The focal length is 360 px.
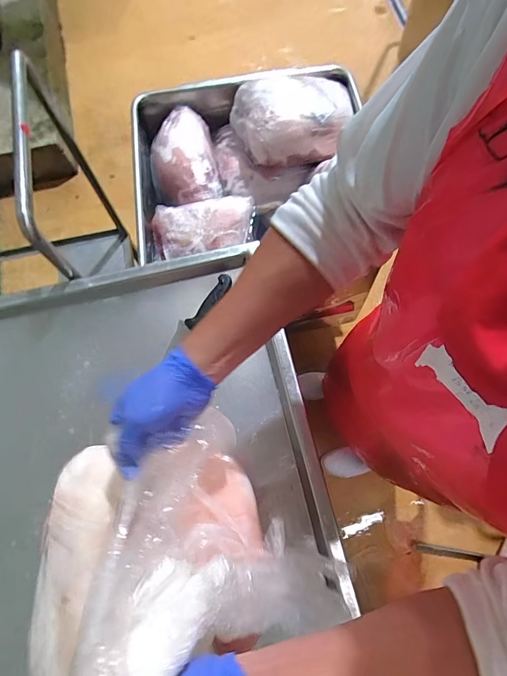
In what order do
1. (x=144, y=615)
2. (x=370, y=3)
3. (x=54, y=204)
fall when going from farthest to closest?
1. (x=370, y=3)
2. (x=54, y=204)
3. (x=144, y=615)

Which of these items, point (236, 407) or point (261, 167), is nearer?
point (236, 407)

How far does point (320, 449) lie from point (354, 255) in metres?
1.19

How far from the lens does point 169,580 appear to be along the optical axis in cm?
33.1

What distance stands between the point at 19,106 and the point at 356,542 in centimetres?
155.9

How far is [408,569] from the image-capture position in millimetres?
1217

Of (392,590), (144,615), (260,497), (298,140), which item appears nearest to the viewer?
(144,615)

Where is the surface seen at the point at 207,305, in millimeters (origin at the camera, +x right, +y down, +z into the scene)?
(-89, -63, 724)

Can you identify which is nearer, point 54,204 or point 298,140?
point 298,140

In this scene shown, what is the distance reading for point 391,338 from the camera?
336 millimetres

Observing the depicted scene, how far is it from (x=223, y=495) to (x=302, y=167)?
37.48 inches

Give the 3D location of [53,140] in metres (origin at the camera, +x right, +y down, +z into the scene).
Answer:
(-0.833, -0.824, 1.588)

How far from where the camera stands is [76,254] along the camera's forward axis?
1264mm

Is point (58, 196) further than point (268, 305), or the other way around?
point (58, 196)

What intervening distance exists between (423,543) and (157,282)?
4.275 feet

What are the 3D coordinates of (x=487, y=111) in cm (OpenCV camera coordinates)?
(13.1, -12.6, 19.8)

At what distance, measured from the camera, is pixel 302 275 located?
1.271 feet

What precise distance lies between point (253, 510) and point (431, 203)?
457 millimetres

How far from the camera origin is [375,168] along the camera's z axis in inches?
12.10

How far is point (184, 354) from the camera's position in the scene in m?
0.38

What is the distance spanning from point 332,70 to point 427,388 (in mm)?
1129

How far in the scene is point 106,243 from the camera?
1.28 meters

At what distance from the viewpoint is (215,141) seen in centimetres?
118.0
